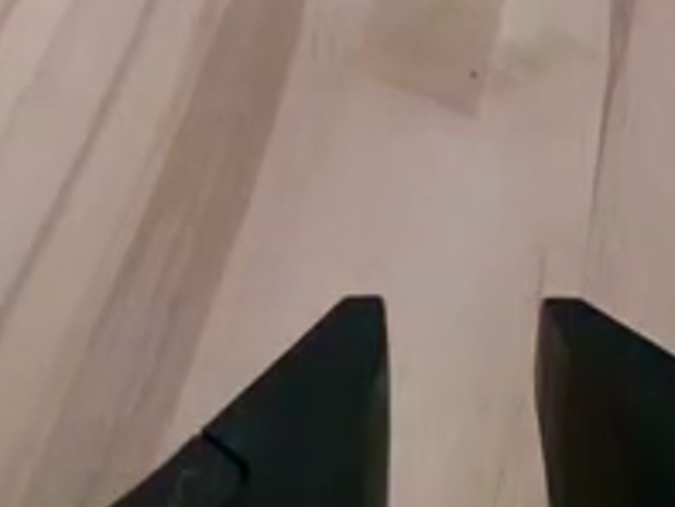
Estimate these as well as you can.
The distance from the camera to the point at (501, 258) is 35.9 centimetres.
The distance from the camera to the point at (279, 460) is 7.3 centimetres.
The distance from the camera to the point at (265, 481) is 7.1 centimetres.
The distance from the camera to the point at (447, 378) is 33.3 centimetres.
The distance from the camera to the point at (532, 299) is 35.6 centimetres.
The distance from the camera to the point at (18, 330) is 29.7 centimetres.
